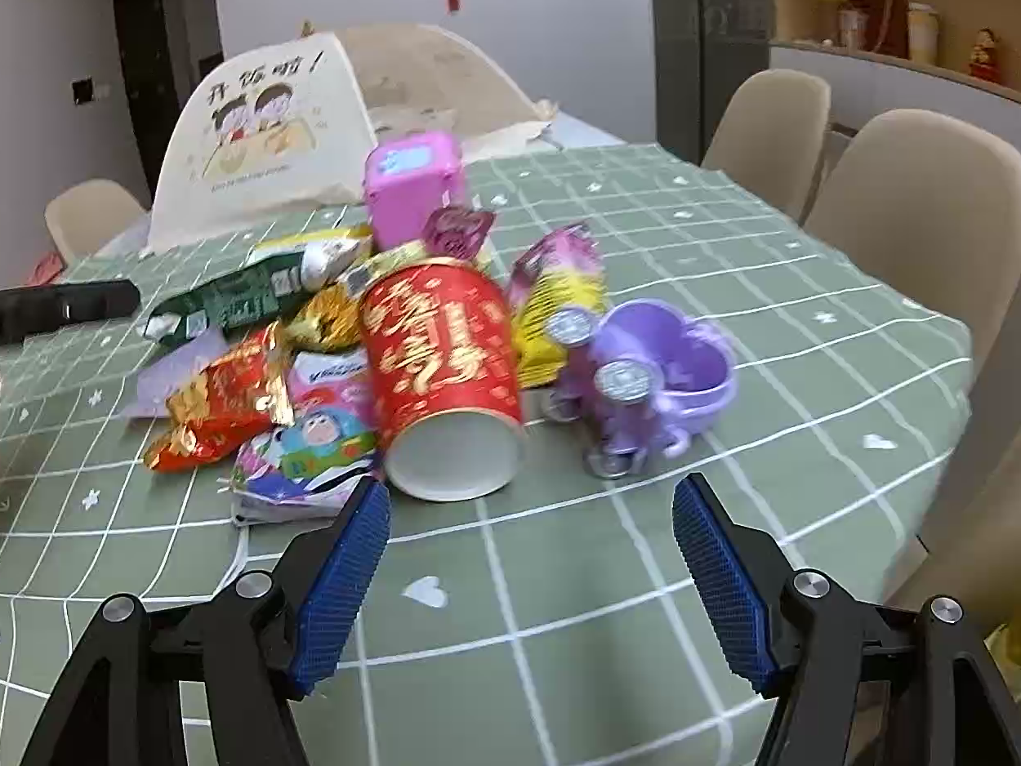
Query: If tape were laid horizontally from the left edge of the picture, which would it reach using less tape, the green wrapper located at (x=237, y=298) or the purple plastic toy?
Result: the green wrapper
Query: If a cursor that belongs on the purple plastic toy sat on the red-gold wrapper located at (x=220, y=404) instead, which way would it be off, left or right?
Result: left
